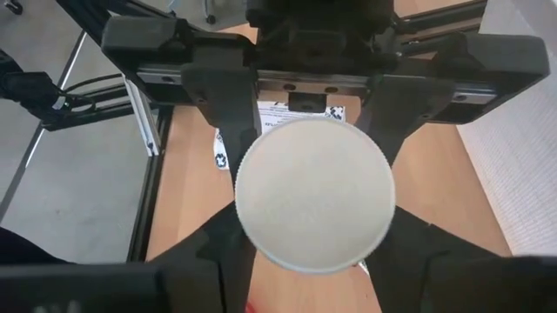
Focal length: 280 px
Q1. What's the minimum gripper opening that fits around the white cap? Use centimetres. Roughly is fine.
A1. 4

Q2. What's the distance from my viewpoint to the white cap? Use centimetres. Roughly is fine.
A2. 8

